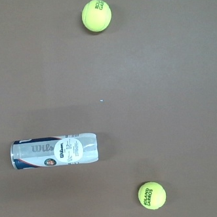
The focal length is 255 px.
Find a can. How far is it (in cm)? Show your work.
Pixel: (55, 152)
Edge pixels: (10, 155), (97, 147)
Span in the image = √((97 - 10)² + (155 - 147)²) = 87 px
True span ≈ 21.4 cm
Depth = focal length × true span / span in the image = 255 × 21.4 / 87 = 62.7 cm
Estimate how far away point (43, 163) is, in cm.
62.2
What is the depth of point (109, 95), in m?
0.653
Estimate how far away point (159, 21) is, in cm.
61.6
